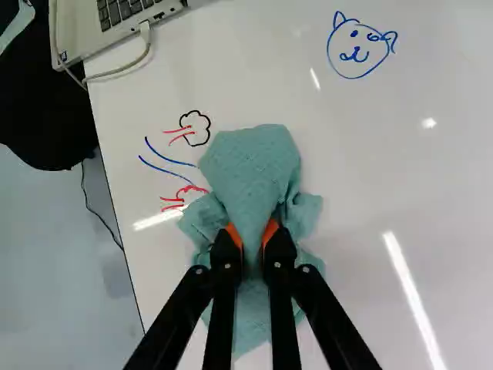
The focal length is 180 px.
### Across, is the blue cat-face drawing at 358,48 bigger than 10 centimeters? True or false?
False

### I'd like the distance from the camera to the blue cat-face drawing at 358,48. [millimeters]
Approx. 219 millimeters

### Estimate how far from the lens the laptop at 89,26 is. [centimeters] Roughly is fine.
Approx. 26 centimeters

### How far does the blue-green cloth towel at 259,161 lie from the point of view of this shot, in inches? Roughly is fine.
Approx. 7 inches

